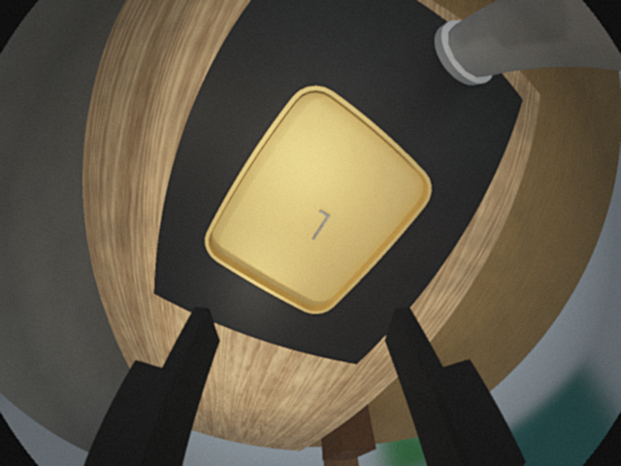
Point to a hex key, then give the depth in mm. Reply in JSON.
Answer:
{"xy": [322, 223], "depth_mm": 254}

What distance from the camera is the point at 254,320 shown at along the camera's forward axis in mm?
319

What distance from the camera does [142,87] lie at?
0.597ft

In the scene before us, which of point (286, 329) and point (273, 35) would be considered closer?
point (273, 35)

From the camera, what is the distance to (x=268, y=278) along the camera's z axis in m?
0.284

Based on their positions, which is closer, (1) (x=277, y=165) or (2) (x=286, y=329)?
(1) (x=277, y=165)

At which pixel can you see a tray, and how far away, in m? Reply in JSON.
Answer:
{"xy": [309, 181], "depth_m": 0.237}

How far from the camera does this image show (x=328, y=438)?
1.727 metres

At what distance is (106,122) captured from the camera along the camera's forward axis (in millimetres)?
192

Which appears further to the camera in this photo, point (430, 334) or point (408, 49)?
point (430, 334)

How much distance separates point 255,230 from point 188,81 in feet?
0.658

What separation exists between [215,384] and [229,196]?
1.517 ft

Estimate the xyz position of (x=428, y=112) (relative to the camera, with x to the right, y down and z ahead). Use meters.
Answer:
(0.138, -0.141, 0.209)

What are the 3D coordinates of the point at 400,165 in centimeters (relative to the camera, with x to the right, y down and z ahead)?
(10.2, -7.7, 23.2)

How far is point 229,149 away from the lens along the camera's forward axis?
8.77 inches

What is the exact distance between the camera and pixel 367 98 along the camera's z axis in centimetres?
20.5

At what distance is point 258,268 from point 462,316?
73.95 inches

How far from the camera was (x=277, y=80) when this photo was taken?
0.641ft

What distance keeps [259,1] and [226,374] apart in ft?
2.060
